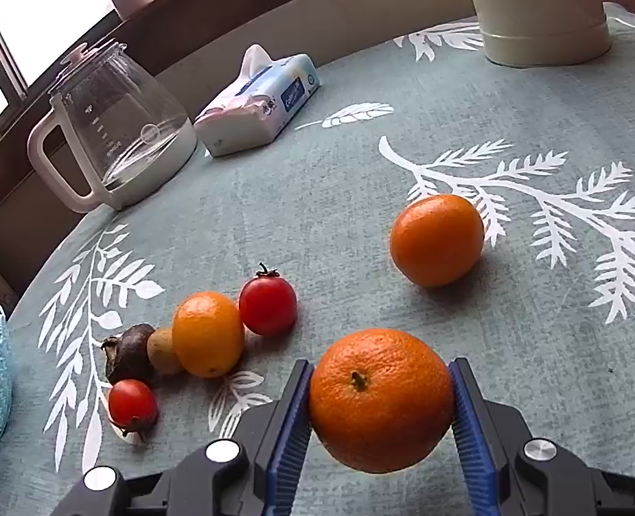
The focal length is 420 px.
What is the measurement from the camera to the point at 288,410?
0.096 m

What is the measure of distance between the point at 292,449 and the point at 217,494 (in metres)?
0.026

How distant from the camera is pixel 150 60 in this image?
2.035ft

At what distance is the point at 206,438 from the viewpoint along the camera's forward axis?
17.9 cm

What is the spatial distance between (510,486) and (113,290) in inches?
13.63

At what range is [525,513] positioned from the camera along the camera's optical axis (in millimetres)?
57

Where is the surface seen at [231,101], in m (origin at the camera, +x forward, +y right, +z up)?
(0.406, -0.091, 0.158)

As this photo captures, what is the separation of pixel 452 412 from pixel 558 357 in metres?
0.057

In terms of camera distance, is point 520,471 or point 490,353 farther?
point 490,353

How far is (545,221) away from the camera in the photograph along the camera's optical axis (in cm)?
17.4

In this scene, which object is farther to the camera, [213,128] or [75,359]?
[213,128]

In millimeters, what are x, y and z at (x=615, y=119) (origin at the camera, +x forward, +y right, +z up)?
(200, 178, 87)

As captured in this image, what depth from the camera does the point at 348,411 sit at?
0.096 meters

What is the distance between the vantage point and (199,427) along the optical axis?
185 millimetres

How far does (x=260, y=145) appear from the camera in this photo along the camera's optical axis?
0.410 metres

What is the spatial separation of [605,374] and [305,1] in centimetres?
61.0

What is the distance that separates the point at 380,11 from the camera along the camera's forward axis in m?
0.538

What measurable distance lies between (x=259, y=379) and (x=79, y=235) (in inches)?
17.08

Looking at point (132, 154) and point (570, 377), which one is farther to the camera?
point (132, 154)

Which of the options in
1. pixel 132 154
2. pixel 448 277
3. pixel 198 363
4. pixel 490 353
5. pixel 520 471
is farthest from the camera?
pixel 132 154

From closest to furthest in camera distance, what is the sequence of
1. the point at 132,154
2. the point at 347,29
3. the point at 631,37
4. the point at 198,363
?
the point at 198,363, the point at 631,37, the point at 132,154, the point at 347,29

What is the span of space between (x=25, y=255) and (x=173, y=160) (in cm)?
73.4

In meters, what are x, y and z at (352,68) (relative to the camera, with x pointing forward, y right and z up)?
(0.469, 0.036, 0.227)
